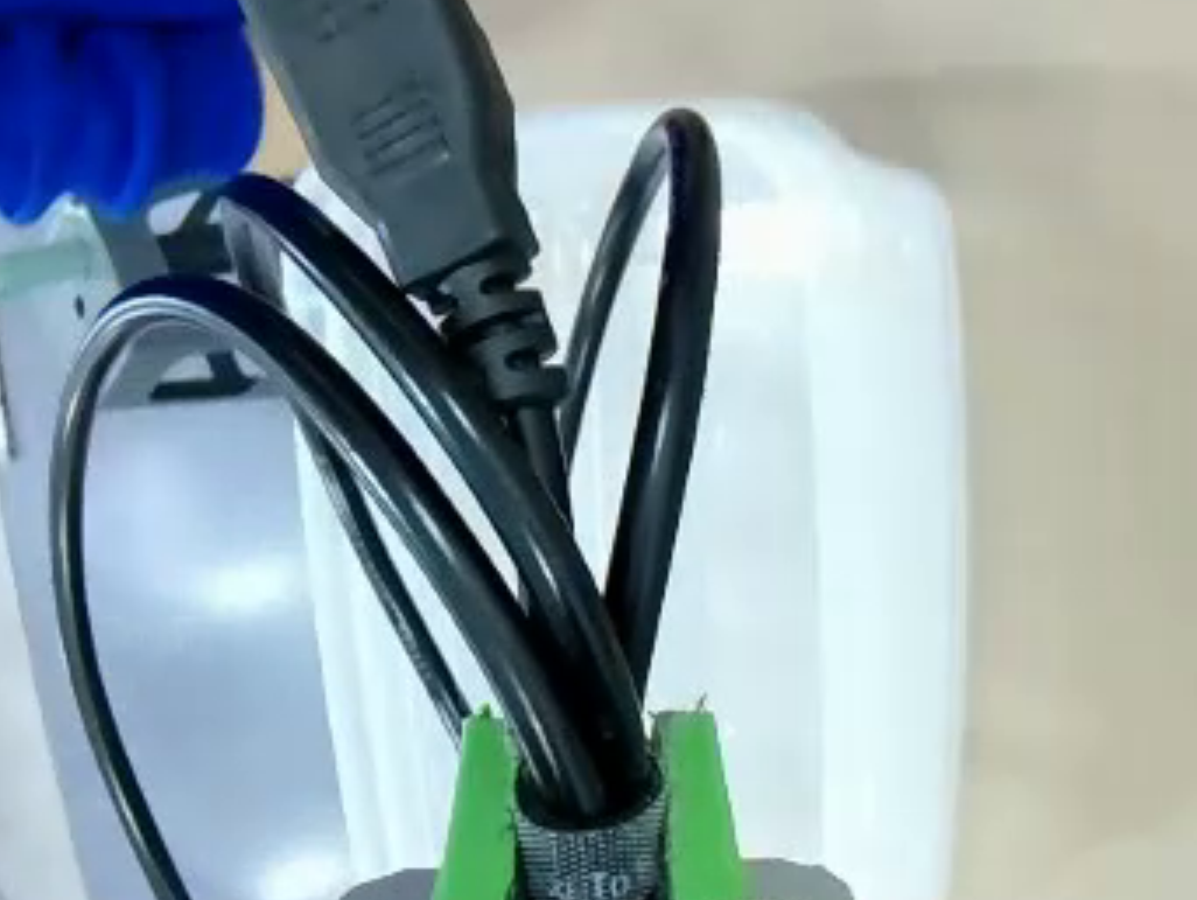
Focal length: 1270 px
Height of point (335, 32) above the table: 0.290 m
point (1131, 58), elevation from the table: 0.000 m
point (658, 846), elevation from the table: 0.282 m
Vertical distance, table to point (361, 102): 0.290 m
